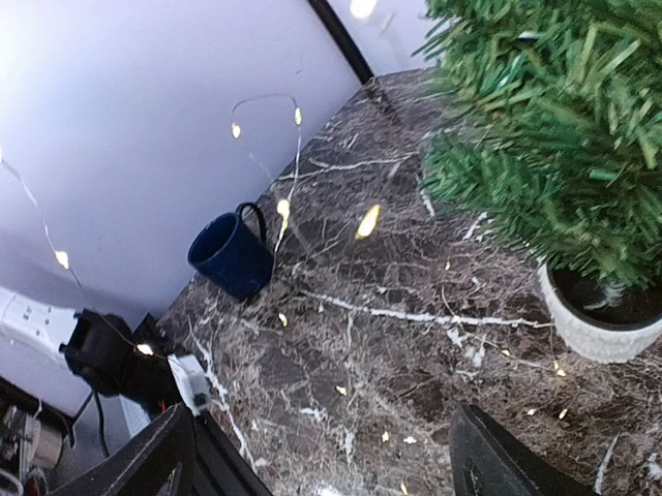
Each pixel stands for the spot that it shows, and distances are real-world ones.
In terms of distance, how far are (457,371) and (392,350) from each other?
0.06 metres

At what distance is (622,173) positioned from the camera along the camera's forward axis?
6.6cm

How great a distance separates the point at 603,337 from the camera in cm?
14.9

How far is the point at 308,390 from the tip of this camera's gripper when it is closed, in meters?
0.24

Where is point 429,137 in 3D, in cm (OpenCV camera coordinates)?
(15.4, -15.7, 47.1)

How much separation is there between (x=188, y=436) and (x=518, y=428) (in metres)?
0.21

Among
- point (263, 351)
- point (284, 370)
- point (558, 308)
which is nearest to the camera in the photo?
point (558, 308)

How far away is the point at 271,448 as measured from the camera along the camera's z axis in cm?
29.1

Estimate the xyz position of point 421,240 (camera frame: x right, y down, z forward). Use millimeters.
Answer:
(104, -9, 360)

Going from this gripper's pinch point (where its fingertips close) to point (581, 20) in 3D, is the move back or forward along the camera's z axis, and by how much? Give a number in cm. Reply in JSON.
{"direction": "back", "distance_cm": 3.1}

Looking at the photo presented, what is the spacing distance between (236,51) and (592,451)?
763 millimetres

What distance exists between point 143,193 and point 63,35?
0.32 m

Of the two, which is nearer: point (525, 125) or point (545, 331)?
point (525, 125)

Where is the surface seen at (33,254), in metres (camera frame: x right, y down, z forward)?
(-0.477, 0.010, 0.453)

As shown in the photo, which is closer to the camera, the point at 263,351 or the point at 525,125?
the point at 525,125

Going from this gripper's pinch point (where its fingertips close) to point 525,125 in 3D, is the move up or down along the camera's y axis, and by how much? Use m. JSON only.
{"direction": "up", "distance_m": 0.088}

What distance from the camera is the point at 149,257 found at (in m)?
0.59

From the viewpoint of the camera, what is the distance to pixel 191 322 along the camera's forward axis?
0.50 meters

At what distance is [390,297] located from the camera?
336mm

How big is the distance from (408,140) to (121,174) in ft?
1.54

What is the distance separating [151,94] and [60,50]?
0.19m

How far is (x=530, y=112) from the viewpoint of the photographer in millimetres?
84

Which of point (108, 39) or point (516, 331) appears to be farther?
point (108, 39)

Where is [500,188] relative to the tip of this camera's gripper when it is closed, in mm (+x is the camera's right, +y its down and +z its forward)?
(63, -73, 20)

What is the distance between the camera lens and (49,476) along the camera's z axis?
0.44 meters

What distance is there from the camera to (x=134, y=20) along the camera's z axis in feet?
1.54

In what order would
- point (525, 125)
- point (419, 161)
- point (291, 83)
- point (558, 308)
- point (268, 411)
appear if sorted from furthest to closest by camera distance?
point (291, 83)
point (419, 161)
point (268, 411)
point (558, 308)
point (525, 125)
